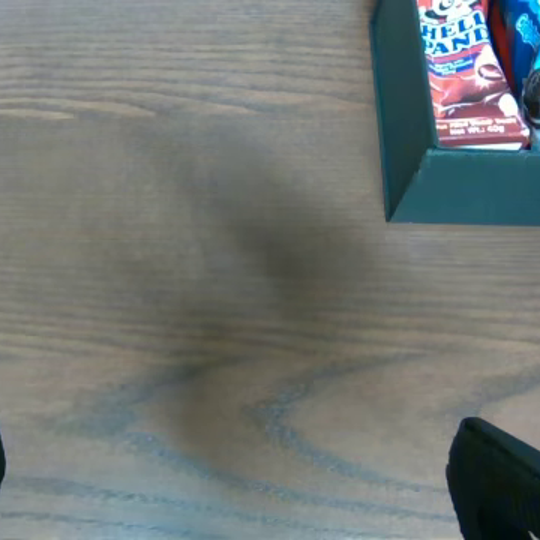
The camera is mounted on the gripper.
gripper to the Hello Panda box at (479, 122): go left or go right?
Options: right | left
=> right
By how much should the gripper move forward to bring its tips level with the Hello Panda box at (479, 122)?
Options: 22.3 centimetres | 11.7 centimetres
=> 22.3 centimetres
